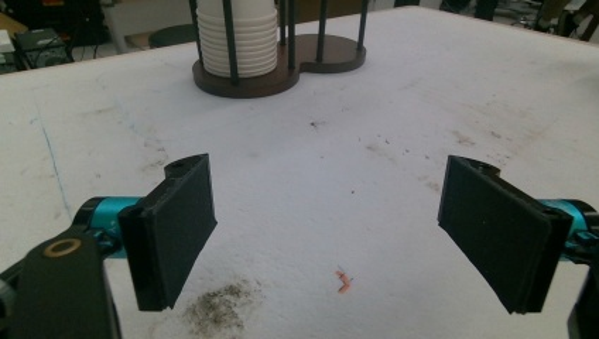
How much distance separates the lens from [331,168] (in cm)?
20.1

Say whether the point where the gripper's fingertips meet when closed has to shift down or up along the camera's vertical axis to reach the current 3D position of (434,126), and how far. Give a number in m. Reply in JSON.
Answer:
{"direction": "up", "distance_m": 0.043}

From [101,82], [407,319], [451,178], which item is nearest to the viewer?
[451,178]

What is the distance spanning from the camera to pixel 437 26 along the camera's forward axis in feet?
1.690

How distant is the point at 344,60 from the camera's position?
13.10 inches

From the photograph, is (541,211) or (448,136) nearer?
(541,211)

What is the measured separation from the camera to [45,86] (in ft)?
0.919

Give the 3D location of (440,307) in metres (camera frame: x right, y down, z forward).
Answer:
(0.060, 0.059, 0.130)

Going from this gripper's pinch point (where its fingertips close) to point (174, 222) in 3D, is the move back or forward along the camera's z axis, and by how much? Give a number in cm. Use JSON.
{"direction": "back", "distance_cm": 3.6}

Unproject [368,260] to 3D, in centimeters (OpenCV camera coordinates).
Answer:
(3.3, 4.4, 14.7)

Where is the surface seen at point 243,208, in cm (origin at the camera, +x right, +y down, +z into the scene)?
(-3.1, 2.2, 17.1)

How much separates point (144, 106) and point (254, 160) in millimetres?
122

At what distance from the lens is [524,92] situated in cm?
31.1

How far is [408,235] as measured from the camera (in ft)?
0.524

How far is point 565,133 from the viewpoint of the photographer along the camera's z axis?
248 mm

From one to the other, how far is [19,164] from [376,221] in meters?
0.222

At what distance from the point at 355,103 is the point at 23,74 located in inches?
12.84

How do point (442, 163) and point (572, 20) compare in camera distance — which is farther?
point (572, 20)

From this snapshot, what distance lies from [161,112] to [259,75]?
93 mm

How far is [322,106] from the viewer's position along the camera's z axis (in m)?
0.268

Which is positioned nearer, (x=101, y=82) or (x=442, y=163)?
(x=442, y=163)

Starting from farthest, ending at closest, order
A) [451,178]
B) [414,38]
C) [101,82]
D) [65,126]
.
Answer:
[414,38] > [101,82] > [65,126] > [451,178]

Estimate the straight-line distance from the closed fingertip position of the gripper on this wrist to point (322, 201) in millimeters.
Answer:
65

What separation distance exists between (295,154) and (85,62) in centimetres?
28.2

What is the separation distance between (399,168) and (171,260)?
163 mm

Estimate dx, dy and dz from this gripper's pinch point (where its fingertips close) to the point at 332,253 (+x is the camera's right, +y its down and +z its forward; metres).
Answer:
(0.006, 0.033, 0.035)

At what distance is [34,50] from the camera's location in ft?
3.932
